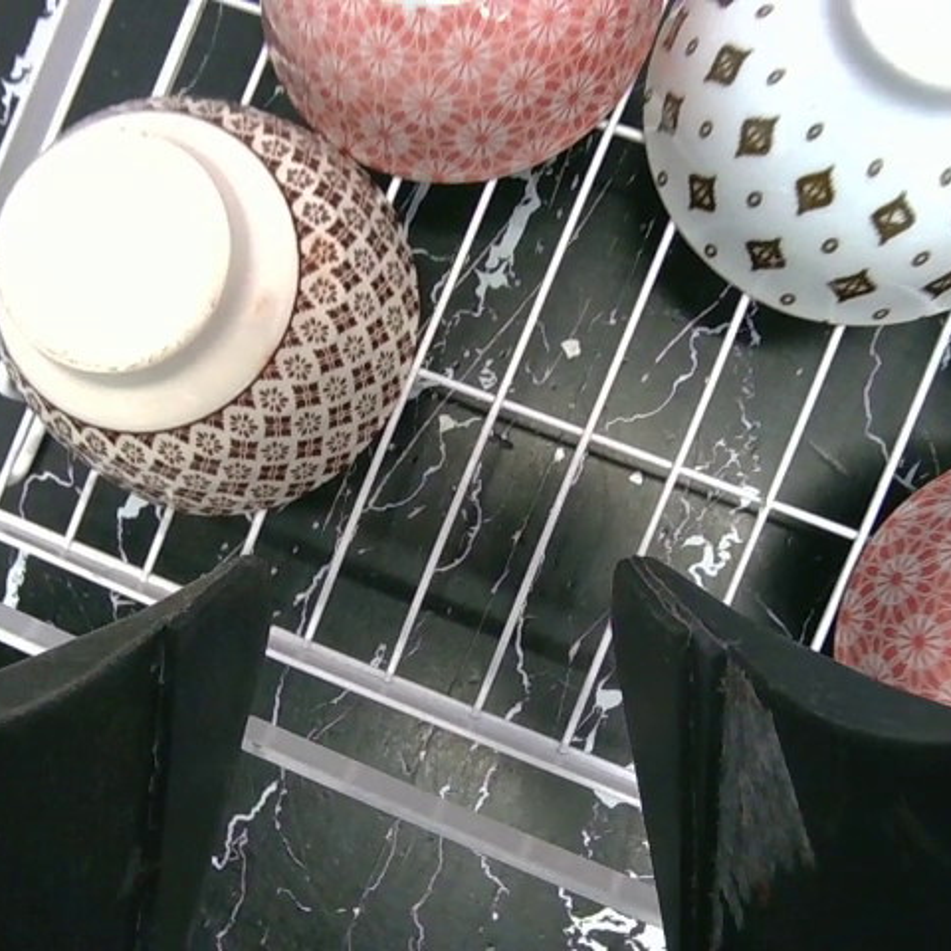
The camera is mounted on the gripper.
Before the grasp: does the brown-patterned bowl at [207, 298] fit within a 18 centimetres grip aperture? Yes.
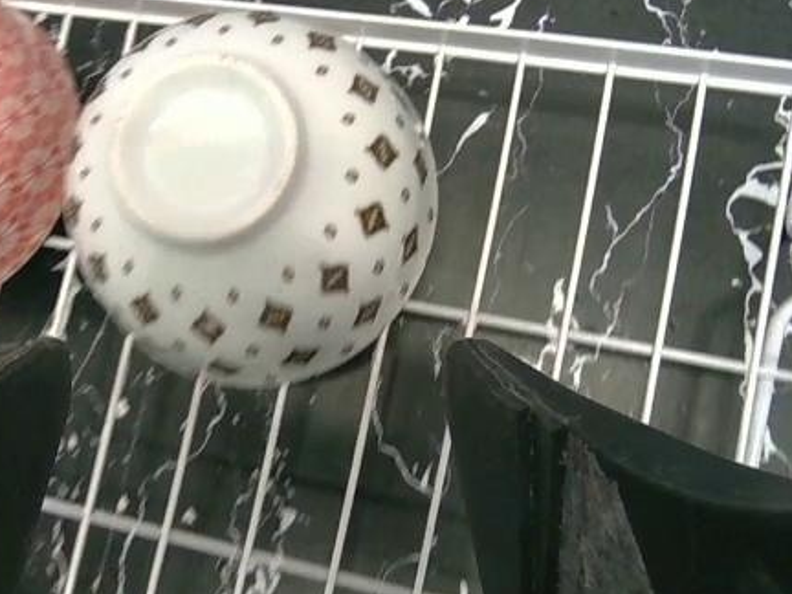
Before the grasp: does the white bowl at [252, 213] fit within a 4 centimetres grip aperture? No.
